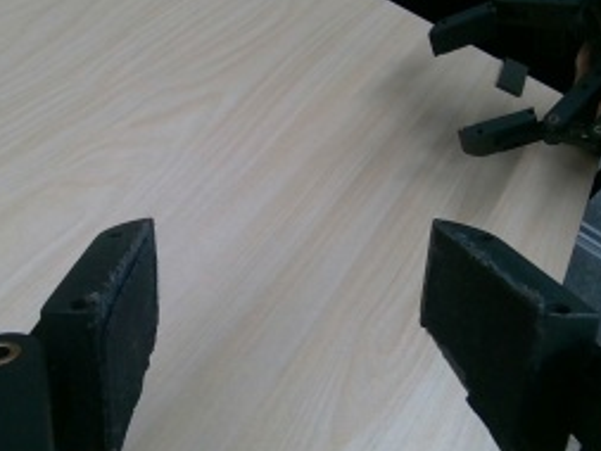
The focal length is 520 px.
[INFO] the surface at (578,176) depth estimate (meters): 0.38
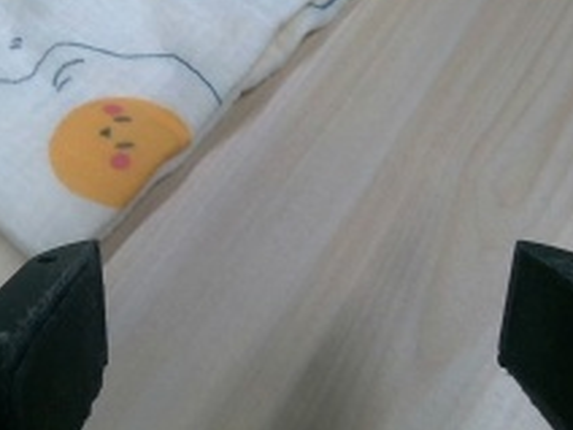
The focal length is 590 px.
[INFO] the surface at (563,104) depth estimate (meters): 0.18
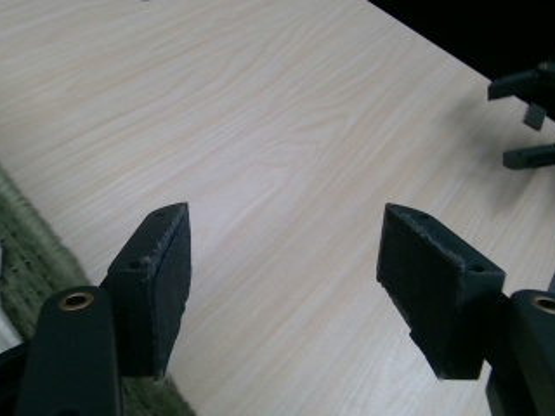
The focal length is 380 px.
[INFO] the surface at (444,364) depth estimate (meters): 0.08
